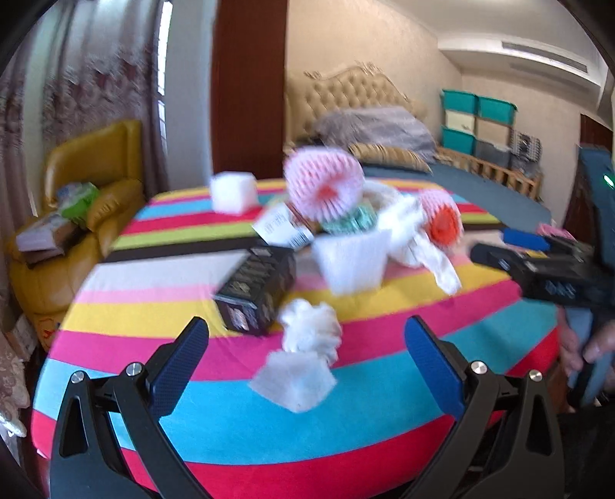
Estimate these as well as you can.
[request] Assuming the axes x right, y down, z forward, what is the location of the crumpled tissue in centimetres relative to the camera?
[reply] (0.4, 5.8, 16.9)
